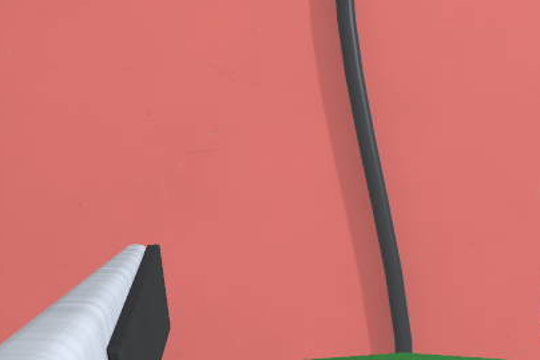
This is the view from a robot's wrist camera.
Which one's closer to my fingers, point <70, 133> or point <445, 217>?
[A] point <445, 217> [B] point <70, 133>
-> [A]
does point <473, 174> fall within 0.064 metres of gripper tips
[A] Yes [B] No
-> [B]
